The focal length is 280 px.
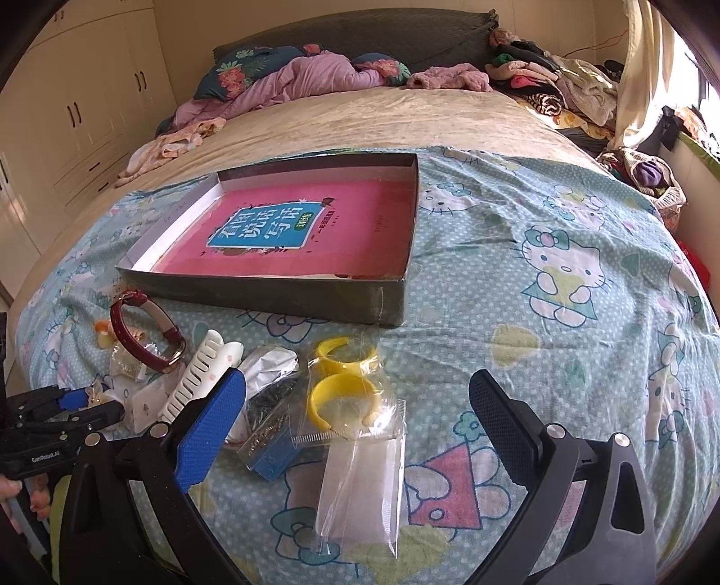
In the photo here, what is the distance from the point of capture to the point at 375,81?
1123 mm

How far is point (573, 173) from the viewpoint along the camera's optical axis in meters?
0.302

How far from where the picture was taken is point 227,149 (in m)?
0.600

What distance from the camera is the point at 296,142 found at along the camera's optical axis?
0.516 metres

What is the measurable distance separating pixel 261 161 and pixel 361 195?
0.269m

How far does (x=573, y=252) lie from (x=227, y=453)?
32.3cm

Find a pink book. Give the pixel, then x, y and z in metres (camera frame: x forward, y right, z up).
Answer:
(293, 225), at (0.270, -0.066, 0.071)

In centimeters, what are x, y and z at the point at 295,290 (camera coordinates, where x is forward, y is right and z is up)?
(17.0, -3.9, 0.3)

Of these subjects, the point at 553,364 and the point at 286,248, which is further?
the point at 286,248

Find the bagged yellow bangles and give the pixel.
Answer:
(344, 383)

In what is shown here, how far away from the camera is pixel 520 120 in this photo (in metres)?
0.588

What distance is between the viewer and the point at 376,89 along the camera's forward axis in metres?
1.096

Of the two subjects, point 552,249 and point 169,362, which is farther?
point 552,249

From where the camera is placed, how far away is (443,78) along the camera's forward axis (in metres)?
1.015

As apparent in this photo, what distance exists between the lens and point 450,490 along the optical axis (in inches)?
4.38

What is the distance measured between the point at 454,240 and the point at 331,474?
20.5 cm

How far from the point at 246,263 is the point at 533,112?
154.4 centimetres

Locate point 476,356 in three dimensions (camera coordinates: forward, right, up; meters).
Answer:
(0.156, 0.073, -0.038)
